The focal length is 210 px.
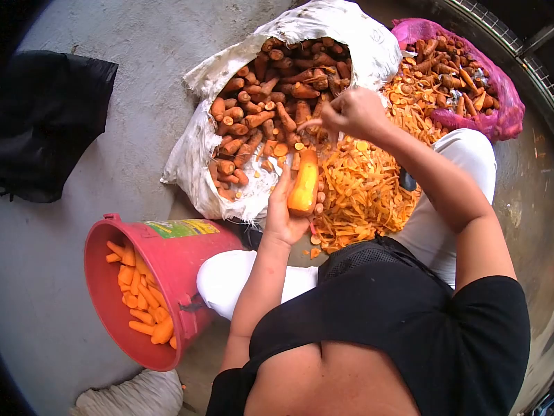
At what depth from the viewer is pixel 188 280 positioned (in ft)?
1.46

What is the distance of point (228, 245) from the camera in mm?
764

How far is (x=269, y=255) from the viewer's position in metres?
0.33

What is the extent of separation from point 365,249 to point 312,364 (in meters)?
0.22

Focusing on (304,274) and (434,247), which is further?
(304,274)

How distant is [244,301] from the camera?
0.33 m

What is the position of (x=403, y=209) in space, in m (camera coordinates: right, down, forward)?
(0.480, 0.000, 0.710)

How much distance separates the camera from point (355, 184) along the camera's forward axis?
0.66m

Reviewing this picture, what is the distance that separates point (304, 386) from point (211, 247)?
1.770 feet

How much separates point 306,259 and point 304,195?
591mm

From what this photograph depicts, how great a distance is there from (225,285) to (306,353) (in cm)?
21.9

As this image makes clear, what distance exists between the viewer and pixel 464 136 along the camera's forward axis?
0.785 ft

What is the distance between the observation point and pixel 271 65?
673 mm

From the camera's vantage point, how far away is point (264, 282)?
32.8 cm

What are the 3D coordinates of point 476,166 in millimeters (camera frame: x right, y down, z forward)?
(323, -75, 226)

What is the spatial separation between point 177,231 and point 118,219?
184 millimetres

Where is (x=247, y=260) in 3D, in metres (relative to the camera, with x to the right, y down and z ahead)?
(-0.061, 0.104, 0.415)

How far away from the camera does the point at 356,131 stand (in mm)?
278

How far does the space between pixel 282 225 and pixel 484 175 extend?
1.185 feet
